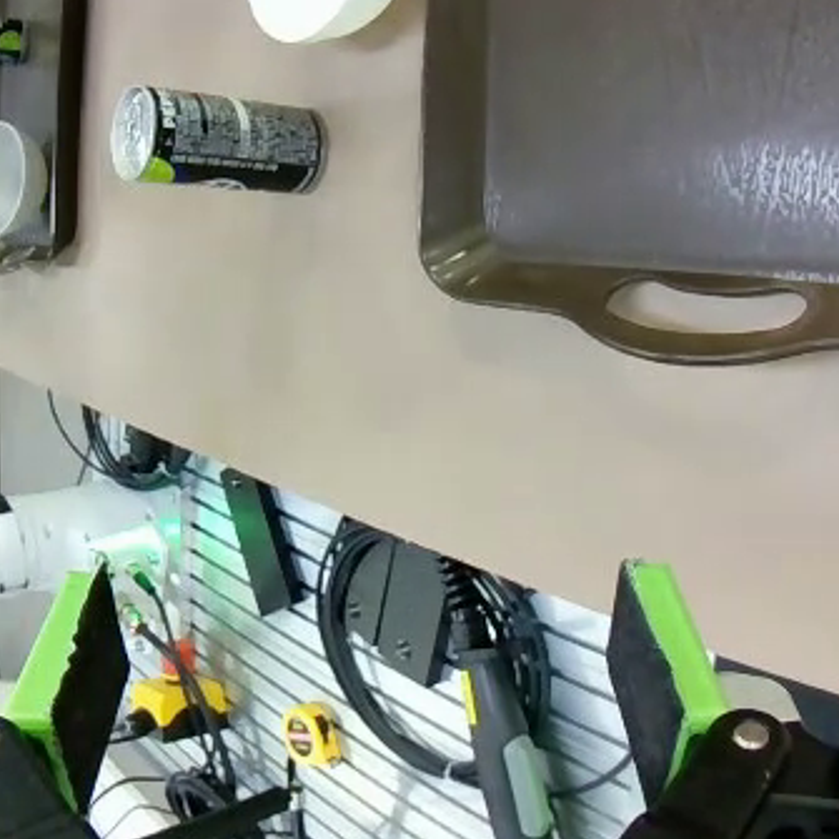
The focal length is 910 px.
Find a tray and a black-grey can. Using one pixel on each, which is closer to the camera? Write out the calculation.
Tray: pixel (750, 48), depth ~ 31.0 cm
Black-grey can: pixel (171, 136), depth ~ 45.2 cm
Depths: 31.0 < 45.2
Answer: tray
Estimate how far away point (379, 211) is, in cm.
48.5
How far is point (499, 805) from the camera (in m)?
0.554
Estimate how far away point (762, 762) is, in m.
0.086
